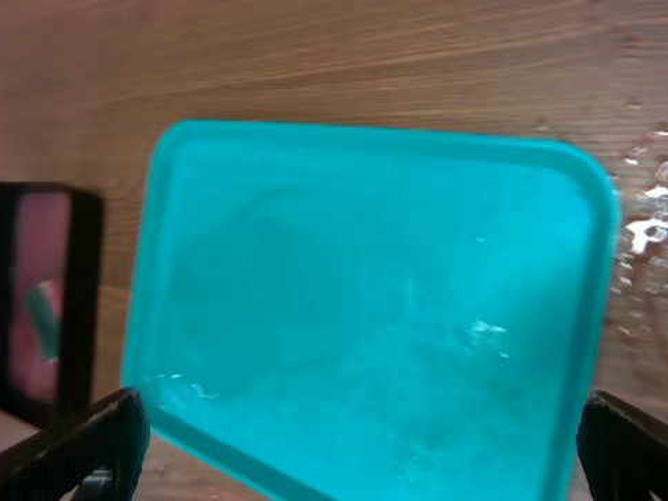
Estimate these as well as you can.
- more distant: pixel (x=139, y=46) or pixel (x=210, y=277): Pixel (x=139, y=46).
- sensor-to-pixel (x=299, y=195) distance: 38 centimeters.
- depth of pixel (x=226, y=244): 42 centimeters.
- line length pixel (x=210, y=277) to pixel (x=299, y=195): 12 centimeters.
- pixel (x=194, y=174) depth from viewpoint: 45 centimeters.
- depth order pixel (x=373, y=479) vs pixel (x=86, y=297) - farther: Pixel (x=86, y=297).
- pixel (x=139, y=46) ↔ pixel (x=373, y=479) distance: 50 centimeters.
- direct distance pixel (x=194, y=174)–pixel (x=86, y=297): 20 centimeters.
